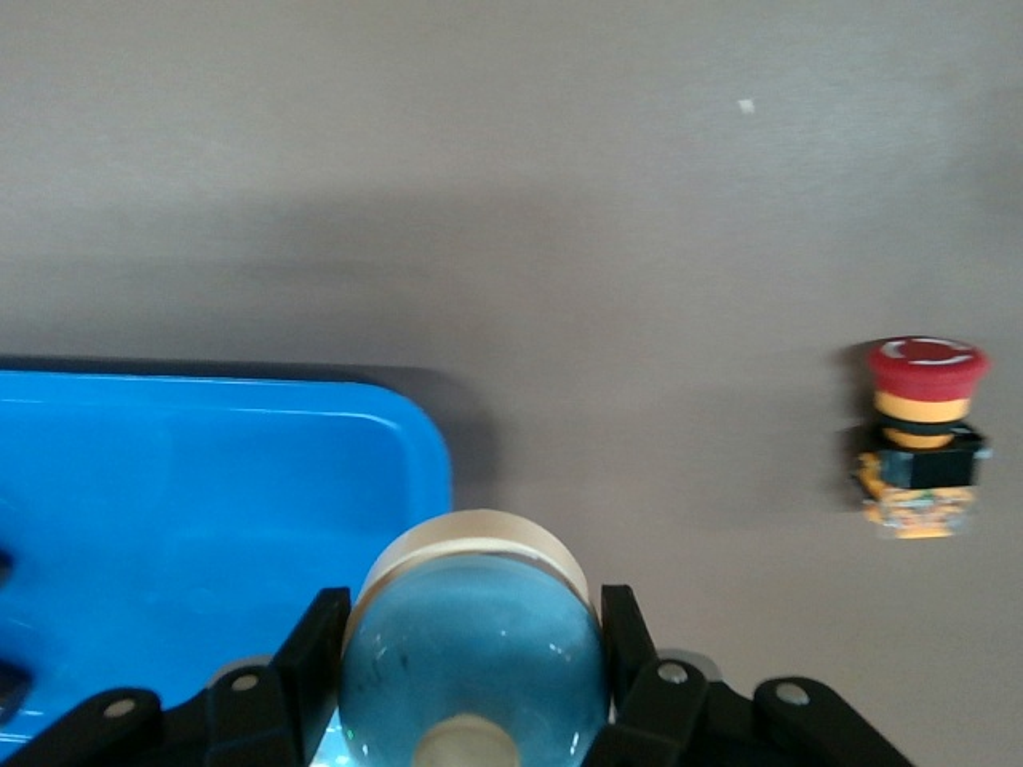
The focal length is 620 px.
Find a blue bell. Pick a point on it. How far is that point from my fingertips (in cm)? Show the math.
Where the fingertips would meet: pixel (474, 611), depth ≈ 16.4 cm
Blue bell: pixel (475, 652), depth ≈ 11.7 cm
Forward = object depth − fingertip depth = 11.7 − 16.4 = -4.7 cm
Right of the fingertips ≈ 0.3 cm
Down from the fingertips ≈ -0.9 cm
Distance = √(forward² + right² + down²) = √((-4.7)² + 0.3² + (-0.9)²) = 4.8 cm
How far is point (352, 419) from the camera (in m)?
0.279
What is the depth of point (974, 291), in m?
0.245
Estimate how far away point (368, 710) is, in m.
0.121
